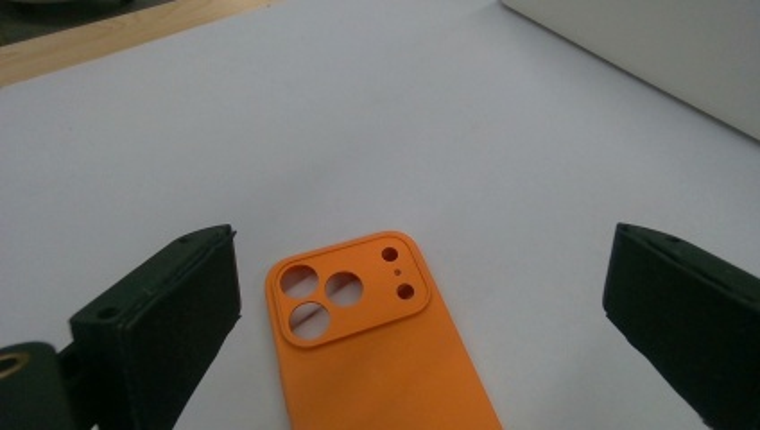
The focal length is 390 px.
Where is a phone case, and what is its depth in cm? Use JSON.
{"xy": [377, 357], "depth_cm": 15.9}
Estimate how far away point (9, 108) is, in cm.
25.0
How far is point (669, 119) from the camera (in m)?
0.27
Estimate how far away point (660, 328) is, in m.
0.08
